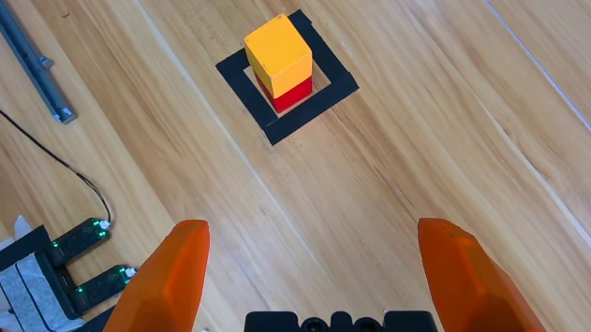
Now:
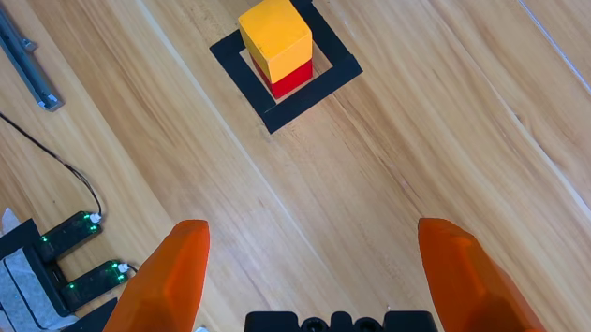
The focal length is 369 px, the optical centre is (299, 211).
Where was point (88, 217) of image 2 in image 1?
[98, 223]
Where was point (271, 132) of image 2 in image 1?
[272, 144]
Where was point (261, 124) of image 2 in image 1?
[264, 137]
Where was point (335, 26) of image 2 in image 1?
[333, 46]
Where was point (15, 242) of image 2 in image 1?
[27, 247]
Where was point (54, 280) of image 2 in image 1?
[64, 284]
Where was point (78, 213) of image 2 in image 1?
[88, 220]
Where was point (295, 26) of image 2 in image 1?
[296, 46]
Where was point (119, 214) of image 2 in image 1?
[127, 221]
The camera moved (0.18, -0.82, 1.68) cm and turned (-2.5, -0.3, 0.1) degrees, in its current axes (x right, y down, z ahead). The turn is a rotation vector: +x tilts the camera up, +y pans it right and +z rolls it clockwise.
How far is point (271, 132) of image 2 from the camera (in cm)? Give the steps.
In image 1: (272, 144)
Lens distortion: small
Corrected for the turn = (272, 144) rotated by (2.5, 0.3, -0.1) degrees = (274, 127)
Parallax in y = 127 − 132 = -5 px, too small to triangulate
Depth ≈ 33.6 cm
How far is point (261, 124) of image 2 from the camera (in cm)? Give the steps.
In image 1: (264, 137)
Lens distortion: small
Corrected for the turn = (264, 137) rotated by (2.5, 0.3, -0.1) degrees = (265, 120)
Parallax in x = 265 − 261 = 4 px, too small to triangulate
Depth ≈ 33.6 cm
